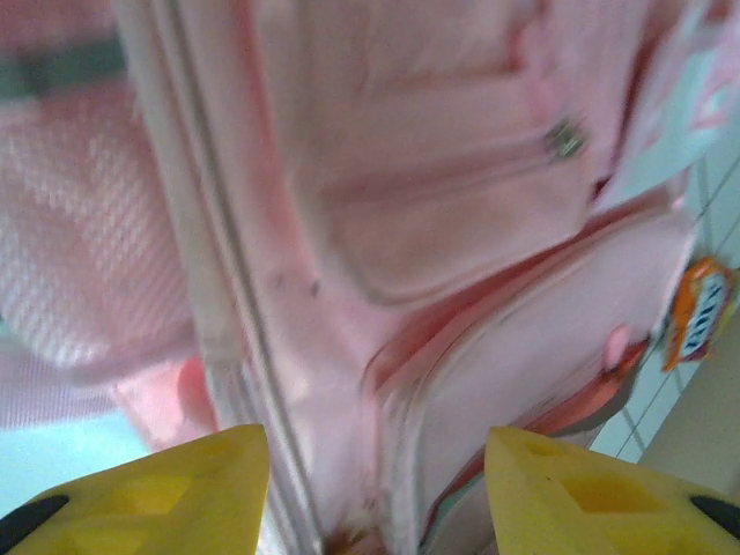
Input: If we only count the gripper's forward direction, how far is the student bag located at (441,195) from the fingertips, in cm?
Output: 5.8 centimetres
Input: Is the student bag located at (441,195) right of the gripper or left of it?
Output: Right
